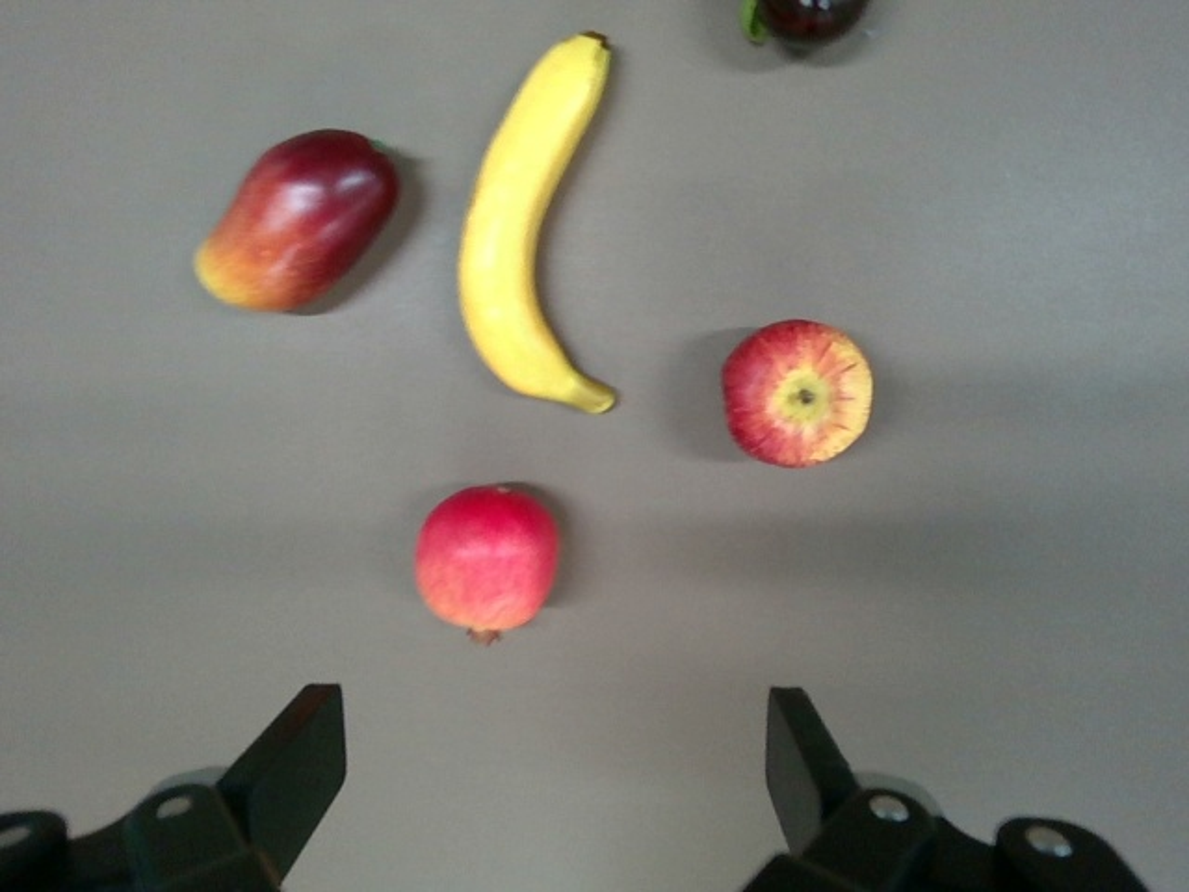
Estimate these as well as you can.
If a robot told to pick up whichever of the apple at x=794, y=376 or the glossy red fruit at x=489, y=543 is on the left grabbed the wrong one, which did it grab?
Options: the apple | the glossy red fruit
the apple
Counting pixel columns from the left edge, does the glossy red fruit at x=489, y=543 sit in a lower-numbered column than the apple at x=794, y=376?
Options: no | yes
yes
